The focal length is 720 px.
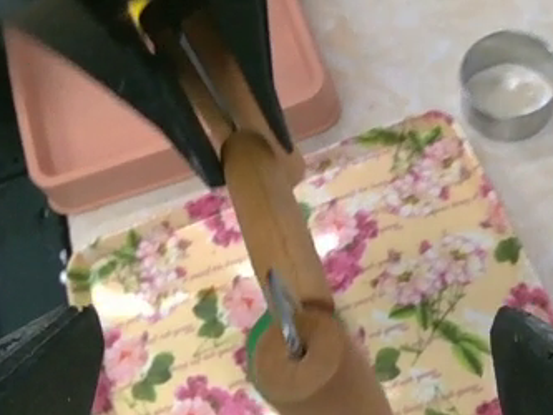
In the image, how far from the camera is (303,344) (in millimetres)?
206

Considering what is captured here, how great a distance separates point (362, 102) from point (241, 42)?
30.5cm

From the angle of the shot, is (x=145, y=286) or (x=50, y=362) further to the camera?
(x=145, y=286)

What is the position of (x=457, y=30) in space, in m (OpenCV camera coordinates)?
(0.139, -0.135, 0.546)

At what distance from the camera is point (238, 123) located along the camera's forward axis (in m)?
0.28

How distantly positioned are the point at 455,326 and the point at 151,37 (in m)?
0.28

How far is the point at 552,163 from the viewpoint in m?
0.48

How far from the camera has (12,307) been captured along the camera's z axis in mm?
527

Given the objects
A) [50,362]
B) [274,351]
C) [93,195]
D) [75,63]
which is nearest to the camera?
[50,362]

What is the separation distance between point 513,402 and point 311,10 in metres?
0.49

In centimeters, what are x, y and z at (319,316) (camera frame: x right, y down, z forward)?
(1.3, 3.3, 21.5)

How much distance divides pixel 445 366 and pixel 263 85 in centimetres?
25.6

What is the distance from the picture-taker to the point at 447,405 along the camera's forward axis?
431mm

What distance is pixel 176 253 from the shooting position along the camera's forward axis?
0.52 m

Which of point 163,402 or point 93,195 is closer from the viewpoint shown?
point 163,402

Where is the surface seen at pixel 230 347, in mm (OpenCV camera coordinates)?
(-30, 93, 477)

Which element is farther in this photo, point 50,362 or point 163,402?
point 163,402

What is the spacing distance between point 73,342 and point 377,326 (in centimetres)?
34.6

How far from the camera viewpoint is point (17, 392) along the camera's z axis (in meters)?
0.11

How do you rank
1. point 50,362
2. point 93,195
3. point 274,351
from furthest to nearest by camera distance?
point 93,195 → point 274,351 → point 50,362

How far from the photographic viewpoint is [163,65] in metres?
0.27

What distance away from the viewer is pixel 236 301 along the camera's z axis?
49.1 cm

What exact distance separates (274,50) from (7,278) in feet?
0.87
